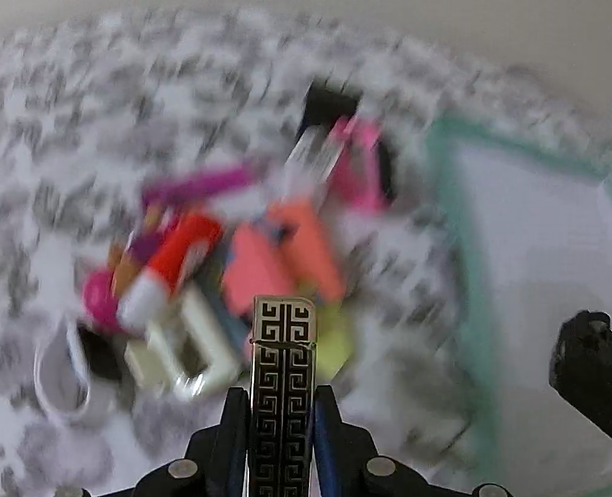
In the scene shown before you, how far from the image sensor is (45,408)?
168 mm

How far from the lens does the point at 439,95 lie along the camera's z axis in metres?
0.371

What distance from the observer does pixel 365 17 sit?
1.494 ft

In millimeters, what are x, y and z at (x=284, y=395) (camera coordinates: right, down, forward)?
(-6, 43, 103)

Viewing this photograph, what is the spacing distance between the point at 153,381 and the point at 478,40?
1.885 feet

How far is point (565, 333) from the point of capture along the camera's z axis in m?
0.103

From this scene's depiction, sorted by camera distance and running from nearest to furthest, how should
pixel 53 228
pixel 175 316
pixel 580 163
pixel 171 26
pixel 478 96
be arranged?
pixel 175 316 → pixel 53 228 → pixel 580 163 → pixel 478 96 → pixel 171 26

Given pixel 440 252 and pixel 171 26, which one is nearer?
pixel 440 252

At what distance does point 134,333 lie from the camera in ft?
0.638

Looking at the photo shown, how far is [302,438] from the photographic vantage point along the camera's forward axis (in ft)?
0.324

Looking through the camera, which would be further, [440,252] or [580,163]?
[580,163]

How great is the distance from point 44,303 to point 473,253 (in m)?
0.305

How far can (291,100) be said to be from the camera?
33.3cm

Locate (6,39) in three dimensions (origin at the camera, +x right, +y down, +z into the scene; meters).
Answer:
(-0.565, -0.451, 0.469)

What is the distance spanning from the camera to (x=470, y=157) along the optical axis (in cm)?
31.6

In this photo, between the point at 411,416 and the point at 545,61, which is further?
the point at 545,61

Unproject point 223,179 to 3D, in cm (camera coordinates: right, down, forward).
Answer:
(-5.9, -5.2, 26.8)

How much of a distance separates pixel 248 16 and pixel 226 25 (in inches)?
1.76

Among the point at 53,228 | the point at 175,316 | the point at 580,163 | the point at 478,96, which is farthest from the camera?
the point at 478,96

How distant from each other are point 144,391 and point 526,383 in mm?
242

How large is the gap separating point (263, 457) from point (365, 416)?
110 millimetres

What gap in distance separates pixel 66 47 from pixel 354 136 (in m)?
0.470

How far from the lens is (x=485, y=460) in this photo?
178mm
